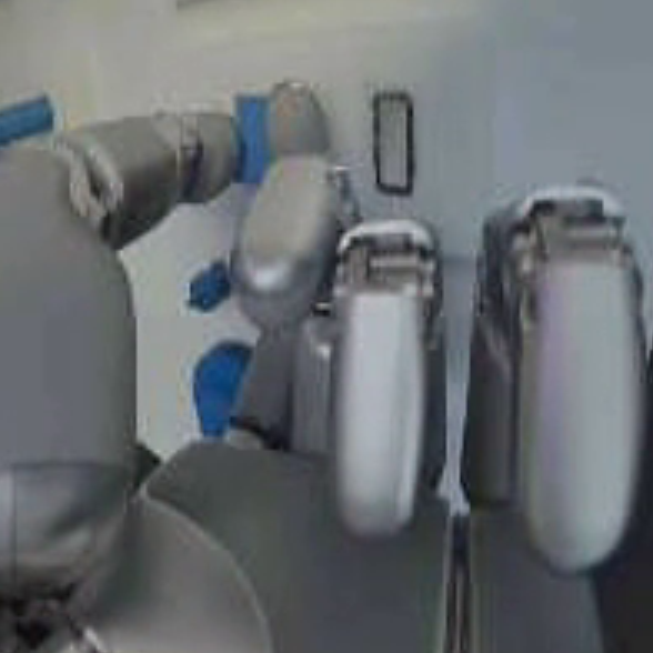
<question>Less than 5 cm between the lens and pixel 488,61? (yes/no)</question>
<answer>No</answer>
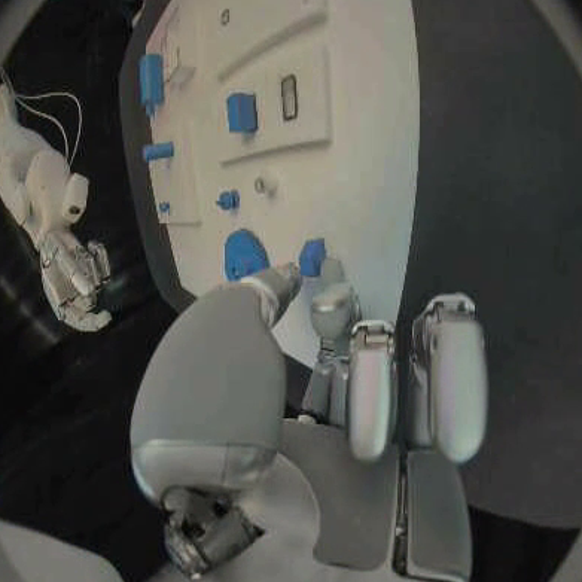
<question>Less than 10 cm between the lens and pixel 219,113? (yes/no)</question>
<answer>No</answer>
